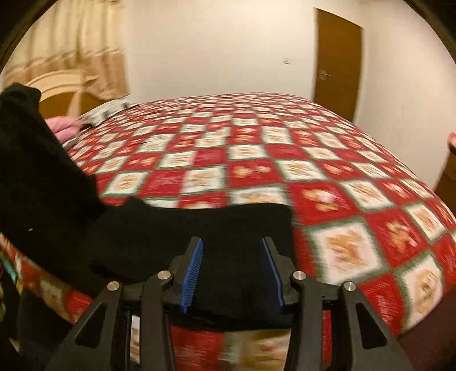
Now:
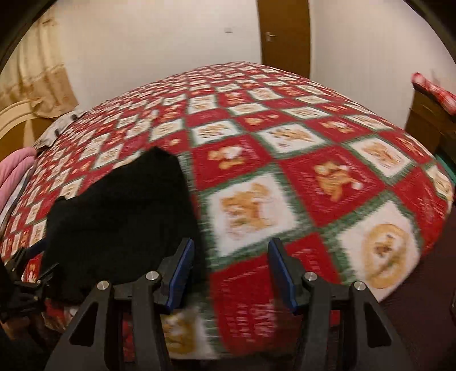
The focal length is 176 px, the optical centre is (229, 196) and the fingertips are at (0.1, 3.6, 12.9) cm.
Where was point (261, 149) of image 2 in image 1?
[348, 200]
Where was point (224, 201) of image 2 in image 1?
[327, 240]
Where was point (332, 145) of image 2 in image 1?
[396, 208]
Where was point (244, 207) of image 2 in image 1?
[344, 247]
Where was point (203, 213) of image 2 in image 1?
[313, 247]
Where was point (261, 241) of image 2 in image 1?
[359, 275]
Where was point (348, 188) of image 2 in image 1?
[408, 244]
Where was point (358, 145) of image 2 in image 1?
[411, 210]
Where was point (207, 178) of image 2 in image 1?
[309, 215]
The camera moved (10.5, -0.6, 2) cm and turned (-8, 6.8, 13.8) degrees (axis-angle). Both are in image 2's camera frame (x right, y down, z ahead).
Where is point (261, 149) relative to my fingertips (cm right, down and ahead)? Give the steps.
Match in image 1: (348, 200)
Lens distortion: too large to triangulate
Estimated depth: about 21.9 cm
Right of the camera: about 4.1 cm
Down from the camera: about -6.1 cm
Offset = (right, down, depth) - fingertips = (4.1, -6.1, 21.9) - (0.1, 3.6, 12.9) = (4.0, -9.7, 9.0) cm
Would closing now pinch that exact spot? no
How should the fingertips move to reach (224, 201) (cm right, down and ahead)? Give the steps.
Match in image 1: (327, 240)
Lens distortion: too large to triangulate
Estimated depth: about 17.6 cm
Right of the camera = (x - centre x) * depth / focal length = (224 - 229) * 17.6 / 176 = -0.5 cm
Down from the camera = (y - centre y) * depth / focal length = (201 - 196) * 17.6 / 176 = 0.5 cm
Offset = (right, down, depth) - fingertips = (-0.5, 0.5, 17.6) - (0.1, 3.6, 12.9) = (-0.6, -3.1, 4.7) cm
Would closing now pinch that exact spot? no
